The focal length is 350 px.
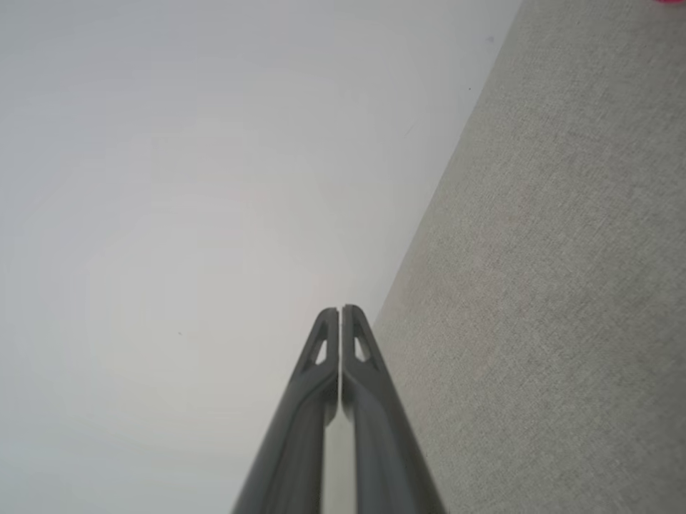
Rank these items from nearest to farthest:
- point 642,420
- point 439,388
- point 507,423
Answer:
point 642,420, point 507,423, point 439,388

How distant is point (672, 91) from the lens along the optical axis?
6.20 inches

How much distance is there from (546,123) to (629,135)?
0.238 ft

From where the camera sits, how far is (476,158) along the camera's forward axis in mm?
328

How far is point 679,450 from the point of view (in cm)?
12.9

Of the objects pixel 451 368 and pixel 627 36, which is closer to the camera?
pixel 627 36

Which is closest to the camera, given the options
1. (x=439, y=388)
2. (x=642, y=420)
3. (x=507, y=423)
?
(x=642, y=420)

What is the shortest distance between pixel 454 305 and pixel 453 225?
83 millimetres

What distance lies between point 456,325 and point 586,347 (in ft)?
0.382

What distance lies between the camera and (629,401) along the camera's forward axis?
0.150 metres

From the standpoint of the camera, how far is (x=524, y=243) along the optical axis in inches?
9.09

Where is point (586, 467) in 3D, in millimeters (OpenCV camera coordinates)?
(112, 97, 161)

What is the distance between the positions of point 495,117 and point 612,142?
14.9cm

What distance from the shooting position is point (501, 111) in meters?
0.308

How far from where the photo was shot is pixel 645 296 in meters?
0.152

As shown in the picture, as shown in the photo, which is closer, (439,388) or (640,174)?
(640,174)

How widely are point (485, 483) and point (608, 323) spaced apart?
0.124 m

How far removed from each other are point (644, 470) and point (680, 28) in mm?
197

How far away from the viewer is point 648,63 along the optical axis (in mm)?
172

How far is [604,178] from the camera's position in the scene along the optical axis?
18.4cm

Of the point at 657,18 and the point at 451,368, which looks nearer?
the point at 657,18

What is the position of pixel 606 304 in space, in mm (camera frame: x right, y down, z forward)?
(125, 23, 169)

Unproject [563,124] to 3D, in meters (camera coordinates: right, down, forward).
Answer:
(0.140, -0.084, 0.224)
